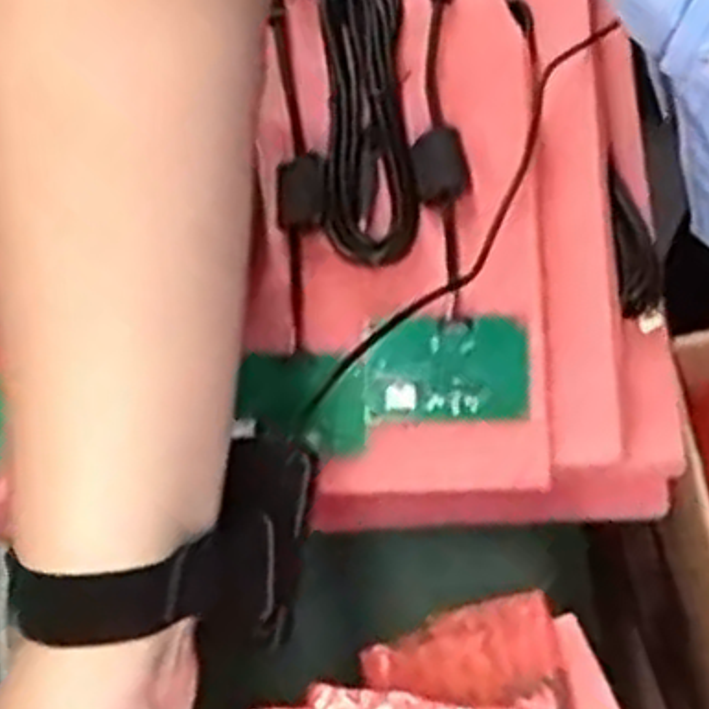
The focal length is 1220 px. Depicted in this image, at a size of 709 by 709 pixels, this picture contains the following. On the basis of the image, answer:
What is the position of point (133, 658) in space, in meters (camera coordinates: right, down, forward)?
(-0.066, 0.091, 0.376)

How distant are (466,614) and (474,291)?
151 mm

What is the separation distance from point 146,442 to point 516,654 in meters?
0.158

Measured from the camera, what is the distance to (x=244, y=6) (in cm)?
35.5

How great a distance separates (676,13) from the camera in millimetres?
288

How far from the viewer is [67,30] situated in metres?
0.328

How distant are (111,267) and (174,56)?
62mm

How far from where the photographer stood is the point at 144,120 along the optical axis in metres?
0.343

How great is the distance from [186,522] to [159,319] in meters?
0.066

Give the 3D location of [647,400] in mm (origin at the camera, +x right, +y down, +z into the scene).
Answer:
(139, 22, 575)

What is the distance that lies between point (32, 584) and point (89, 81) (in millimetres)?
153

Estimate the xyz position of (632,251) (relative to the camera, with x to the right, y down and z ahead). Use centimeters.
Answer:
(13.4, -5.0, 58.0)

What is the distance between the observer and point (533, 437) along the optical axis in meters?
0.528

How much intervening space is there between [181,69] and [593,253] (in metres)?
0.267

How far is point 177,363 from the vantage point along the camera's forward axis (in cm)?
36.5

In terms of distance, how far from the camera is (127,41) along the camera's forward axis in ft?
1.100

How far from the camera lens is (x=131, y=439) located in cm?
36.0

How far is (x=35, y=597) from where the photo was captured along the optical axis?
37.8 cm
